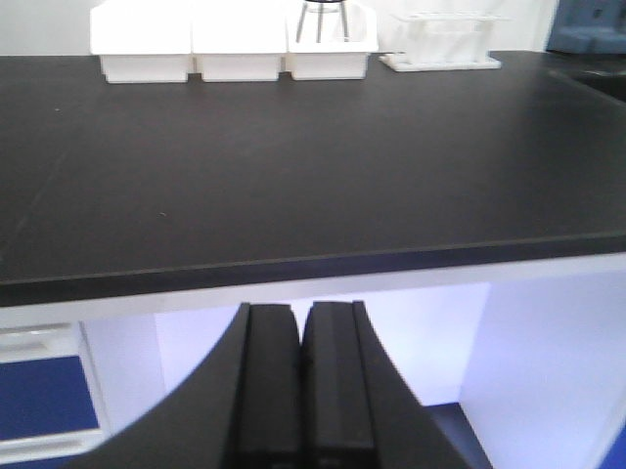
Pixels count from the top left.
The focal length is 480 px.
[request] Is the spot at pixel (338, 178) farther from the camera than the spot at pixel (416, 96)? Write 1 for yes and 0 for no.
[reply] 0
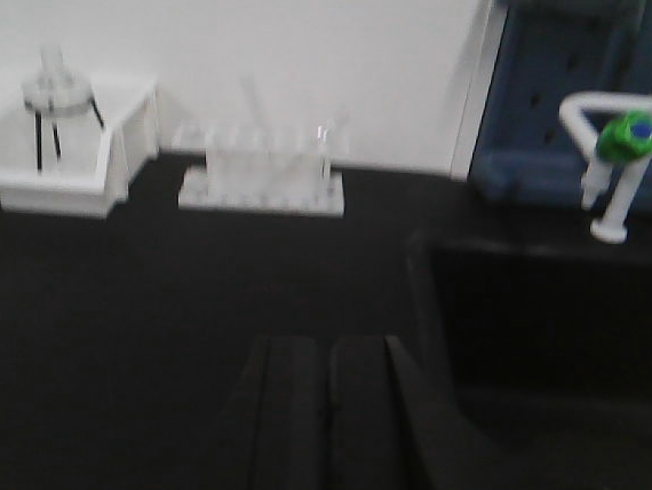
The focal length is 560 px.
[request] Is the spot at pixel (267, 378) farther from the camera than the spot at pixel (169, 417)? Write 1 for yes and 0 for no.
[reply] 0
